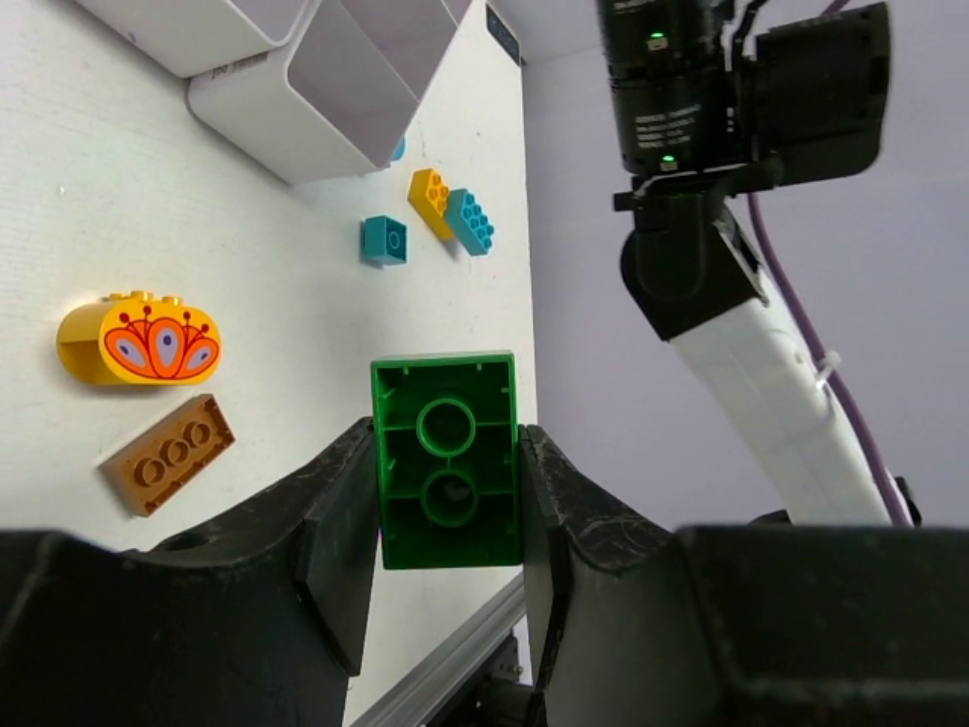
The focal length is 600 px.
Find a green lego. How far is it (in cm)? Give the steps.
Location: (445, 420)
Edge pixels: (442, 356), (453, 567)
Apparent size = √((453 - 442)² + (567 - 356)²) = 211 px
Real size ≈ 4.8 cm
Distance = focal length · real size / apparent size = 600 · 4.8 / 211 = 13.6 cm
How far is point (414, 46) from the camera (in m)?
0.384
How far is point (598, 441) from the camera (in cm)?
83.4
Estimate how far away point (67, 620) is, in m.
0.039
